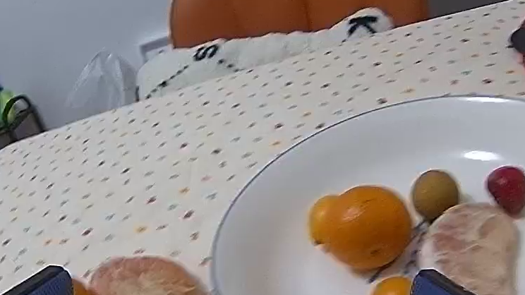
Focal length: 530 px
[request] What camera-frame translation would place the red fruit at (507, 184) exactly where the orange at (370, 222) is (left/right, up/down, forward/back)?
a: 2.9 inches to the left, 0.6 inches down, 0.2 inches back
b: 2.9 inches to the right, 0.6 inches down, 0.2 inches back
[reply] a
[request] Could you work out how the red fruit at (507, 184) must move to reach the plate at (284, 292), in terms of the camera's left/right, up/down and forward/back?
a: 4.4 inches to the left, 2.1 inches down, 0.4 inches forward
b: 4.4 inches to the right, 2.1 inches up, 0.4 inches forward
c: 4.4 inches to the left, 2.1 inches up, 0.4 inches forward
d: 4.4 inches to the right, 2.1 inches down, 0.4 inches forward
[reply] a
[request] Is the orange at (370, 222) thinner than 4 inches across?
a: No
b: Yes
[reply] b
